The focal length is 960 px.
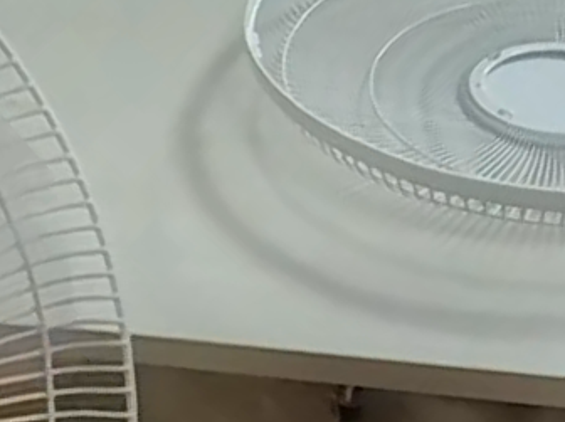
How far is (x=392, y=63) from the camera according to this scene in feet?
2.315

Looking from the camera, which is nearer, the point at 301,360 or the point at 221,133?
the point at 301,360

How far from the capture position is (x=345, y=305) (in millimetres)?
556

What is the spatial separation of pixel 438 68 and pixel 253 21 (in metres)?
0.146

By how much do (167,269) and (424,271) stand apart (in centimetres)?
15.6

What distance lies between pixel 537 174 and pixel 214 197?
0.719 ft

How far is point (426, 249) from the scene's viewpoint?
0.584 metres

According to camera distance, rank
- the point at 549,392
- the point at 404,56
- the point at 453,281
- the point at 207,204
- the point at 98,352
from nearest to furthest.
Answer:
1. the point at 98,352
2. the point at 549,392
3. the point at 453,281
4. the point at 207,204
5. the point at 404,56

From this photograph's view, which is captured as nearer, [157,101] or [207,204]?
[207,204]

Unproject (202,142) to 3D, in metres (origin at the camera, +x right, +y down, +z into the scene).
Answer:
(-0.056, -0.049, 0.692)

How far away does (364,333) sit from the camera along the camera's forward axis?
1.748ft

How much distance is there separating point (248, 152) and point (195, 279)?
0.466 feet

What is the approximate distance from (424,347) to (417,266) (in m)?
0.068

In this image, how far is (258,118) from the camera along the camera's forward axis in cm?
71.6

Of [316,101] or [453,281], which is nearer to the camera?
[453,281]

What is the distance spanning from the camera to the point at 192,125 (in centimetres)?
69.9

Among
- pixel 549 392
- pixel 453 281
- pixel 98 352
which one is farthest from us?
pixel 453 281

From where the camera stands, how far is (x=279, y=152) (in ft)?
2.266

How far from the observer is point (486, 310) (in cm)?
54.4

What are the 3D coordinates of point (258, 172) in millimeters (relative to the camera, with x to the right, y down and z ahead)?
(-17, -27, 675)

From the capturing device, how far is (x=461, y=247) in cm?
58.1

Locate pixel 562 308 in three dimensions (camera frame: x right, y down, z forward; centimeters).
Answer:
(16.2, 5.6, 54.0)

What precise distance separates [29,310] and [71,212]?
48 millimetres
